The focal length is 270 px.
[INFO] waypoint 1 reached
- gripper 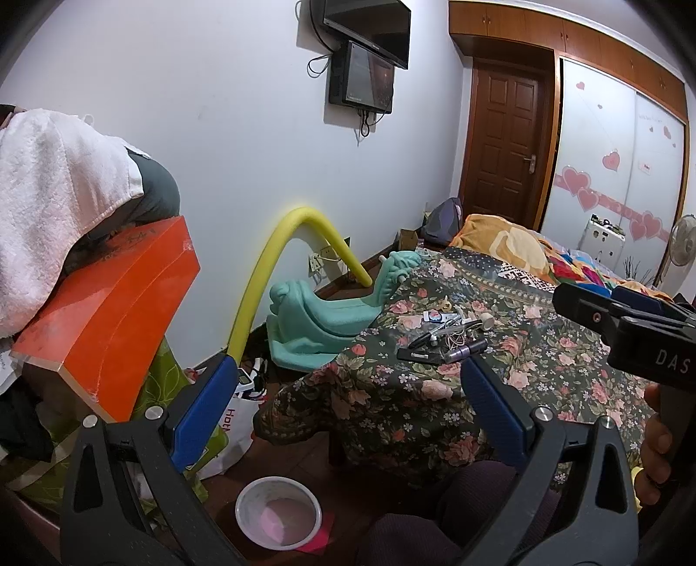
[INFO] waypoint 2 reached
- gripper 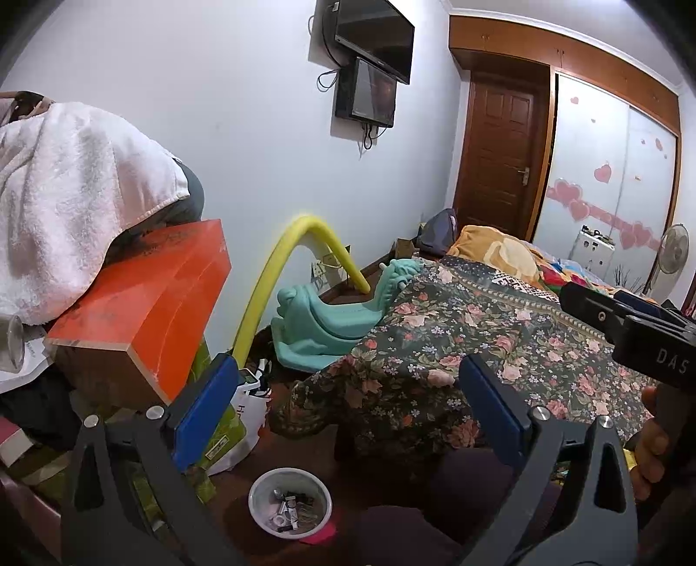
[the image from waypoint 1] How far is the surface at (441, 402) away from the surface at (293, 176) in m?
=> The distance is about 0.893 m.
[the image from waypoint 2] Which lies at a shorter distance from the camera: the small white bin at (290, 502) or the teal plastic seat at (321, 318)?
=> That would be the small white bin.
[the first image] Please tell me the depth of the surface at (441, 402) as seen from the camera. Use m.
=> It's roughly 0.361 m from the lens.
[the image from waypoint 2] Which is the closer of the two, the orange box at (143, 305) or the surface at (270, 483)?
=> That's the orange box at (143, 305).
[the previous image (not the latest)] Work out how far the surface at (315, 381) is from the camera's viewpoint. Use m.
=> About 0.425 m.
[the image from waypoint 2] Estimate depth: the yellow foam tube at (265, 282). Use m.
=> Close to 0.979 m.
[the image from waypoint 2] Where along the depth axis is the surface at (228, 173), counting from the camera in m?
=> That's 0.724 m.
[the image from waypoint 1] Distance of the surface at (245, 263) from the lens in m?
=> Its depth is about 0.901 m.
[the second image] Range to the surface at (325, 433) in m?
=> Looks like 0.791 m.
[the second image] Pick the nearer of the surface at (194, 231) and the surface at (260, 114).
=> the surface at (194, 231)
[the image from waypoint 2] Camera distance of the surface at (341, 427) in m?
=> Maybe 0.593 m.
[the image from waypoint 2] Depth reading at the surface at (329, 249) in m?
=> It's 1.321 m away.
